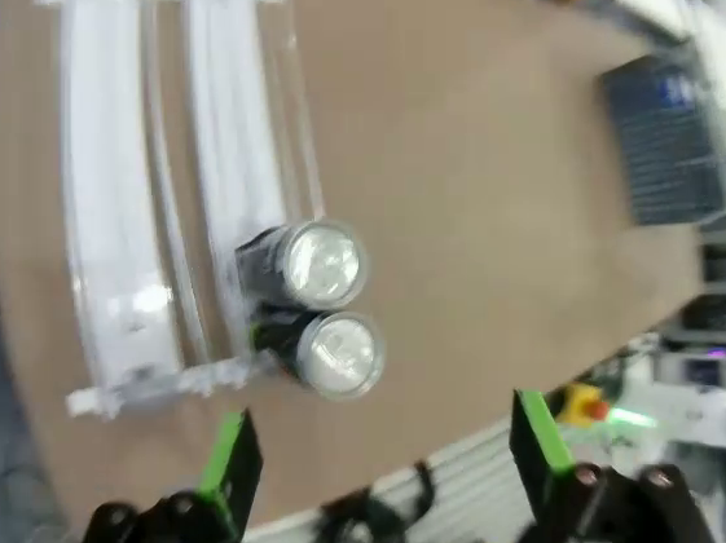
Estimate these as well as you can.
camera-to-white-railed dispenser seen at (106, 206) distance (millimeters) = 341
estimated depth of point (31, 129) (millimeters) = 310
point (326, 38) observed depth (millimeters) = 453
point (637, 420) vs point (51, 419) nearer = point (51, 419)
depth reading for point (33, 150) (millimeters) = 312
